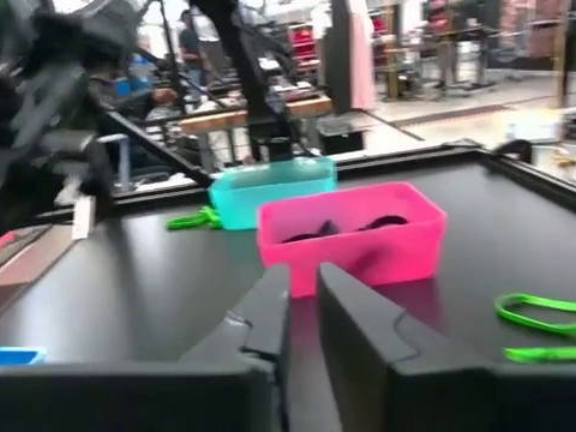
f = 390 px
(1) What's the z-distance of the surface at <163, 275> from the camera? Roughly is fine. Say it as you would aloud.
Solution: fifty-four centimetres
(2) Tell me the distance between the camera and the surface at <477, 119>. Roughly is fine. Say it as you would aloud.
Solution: three hundred thirty-three centimetres
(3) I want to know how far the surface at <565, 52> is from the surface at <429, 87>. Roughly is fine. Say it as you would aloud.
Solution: one hundred fifteen centimetres
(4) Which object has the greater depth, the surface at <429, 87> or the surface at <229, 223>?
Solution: the surface at <429, 87>
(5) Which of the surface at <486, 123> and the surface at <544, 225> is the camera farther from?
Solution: the surface at <486, 123>
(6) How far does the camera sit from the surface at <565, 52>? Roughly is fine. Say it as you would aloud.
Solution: three hundred twenty-five centimetres
